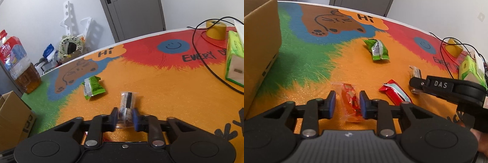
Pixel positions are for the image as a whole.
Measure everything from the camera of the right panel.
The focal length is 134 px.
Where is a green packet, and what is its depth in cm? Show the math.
Pixel: (377, 49)
Opposite edges: (372, 38), (382, 59)
Apparent size = sqrt((382 - 372)^2 + (59 - 38)^2) = 23 px
Real size: about 4.6 cm
Depth = focal length * real size / apparent size = 134 * 4.6 / 23 = 26.8 cm
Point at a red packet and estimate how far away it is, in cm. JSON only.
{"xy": [395, 92], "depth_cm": 18.8}
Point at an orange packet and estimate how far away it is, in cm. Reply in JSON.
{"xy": [350, 100], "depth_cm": 14.3}
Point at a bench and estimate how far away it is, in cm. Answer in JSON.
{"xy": [317, 57], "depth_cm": 22.5}
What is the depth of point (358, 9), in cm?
182.4
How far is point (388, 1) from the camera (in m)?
1.756
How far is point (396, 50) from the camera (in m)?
0.310
